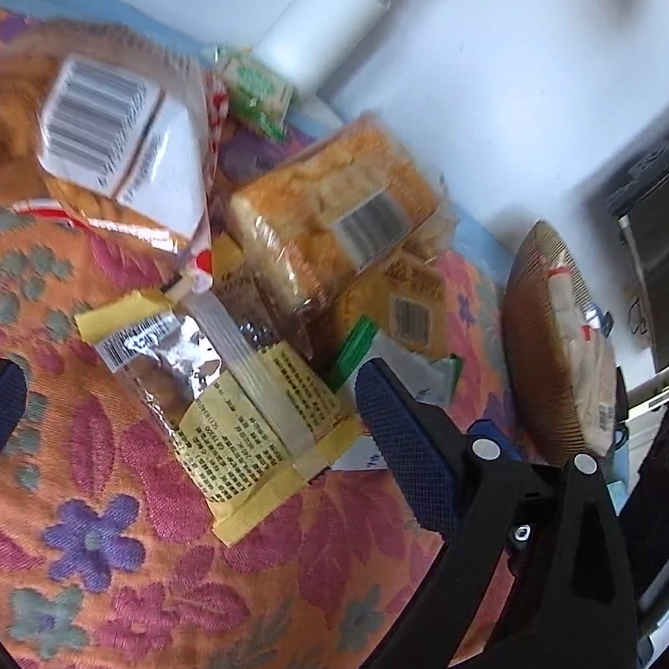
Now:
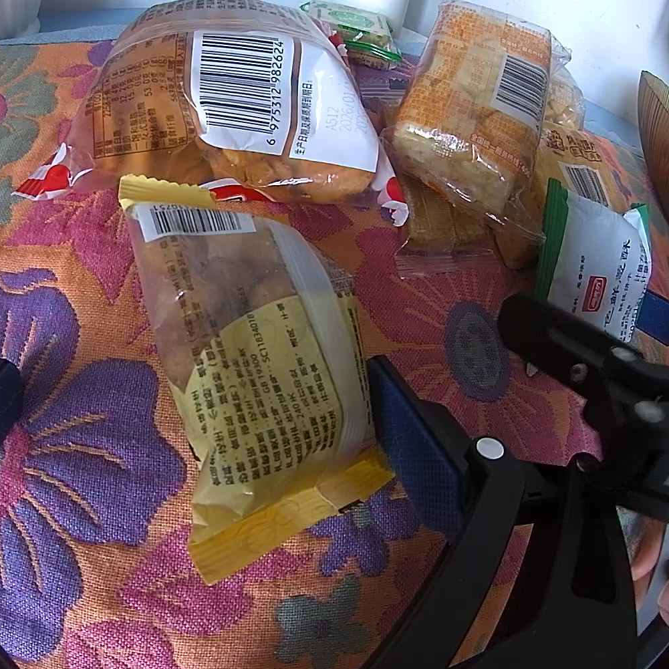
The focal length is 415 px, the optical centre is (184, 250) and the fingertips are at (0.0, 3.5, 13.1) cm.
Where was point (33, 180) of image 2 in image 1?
out of view
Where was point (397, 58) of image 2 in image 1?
[278, 137]
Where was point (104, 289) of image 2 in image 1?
out of view
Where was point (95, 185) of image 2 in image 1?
out of view
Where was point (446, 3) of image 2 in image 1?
[362, 115]
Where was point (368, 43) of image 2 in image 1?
[259, 111]
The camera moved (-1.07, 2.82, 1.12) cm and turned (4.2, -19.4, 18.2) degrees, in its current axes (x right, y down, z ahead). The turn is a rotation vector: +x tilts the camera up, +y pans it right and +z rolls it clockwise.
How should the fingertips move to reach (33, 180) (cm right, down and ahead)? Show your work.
In image 1: out of view, so can't triangulate
Depth by eye ≈ 15.0 cm
Right of the camera ≈ -5.8 cm
Down from the camera ≈ -2.7 cm
Offset = (right, down, depth) - fingertips = (-5.8, -2.7, 15.0) - (0.0, 3.5, 13.1) = (-5.8, -6.2, 1.9) cm
Between the fingers? no
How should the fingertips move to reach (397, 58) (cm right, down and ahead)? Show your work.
In image 1: (278, 137)
Lens distortion: too large to triangulate
Depth by eye ≈ 16.9 cm
Right of the camera ≈ 10.5 cm
Down from the camera ≈ -9.4 cm
Offset = (right, down, depth) - fingertips = (10.5, -9.4, 16.9) - (0.0, 3.5, 13.1) = (10.5, -12.9, 3.8) cm
Between the fingers? no
